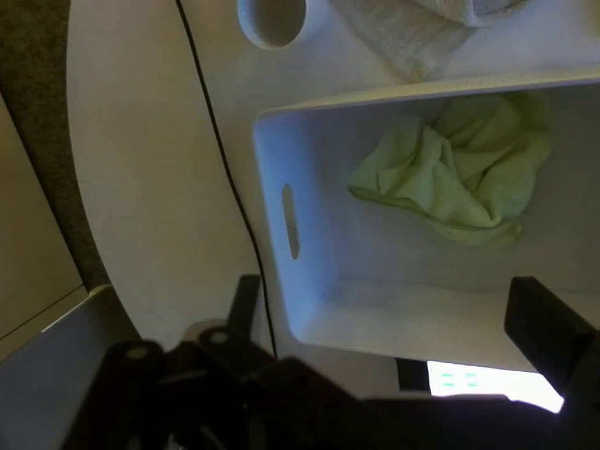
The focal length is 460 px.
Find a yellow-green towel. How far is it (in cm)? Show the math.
Location: (451, 169)
Edges: (388, 127), (535, 180)
Apparent size = √((535 - 388)² + (180 - 127)²) = 156 px
True size ≈ 16.8 cm
Distance from the camera = focal length · true size / apparent size = 460 · 16.8 / 156 = 49.5 cm
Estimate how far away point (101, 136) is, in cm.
77.5
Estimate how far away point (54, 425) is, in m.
0.980
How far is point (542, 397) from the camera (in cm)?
58.1
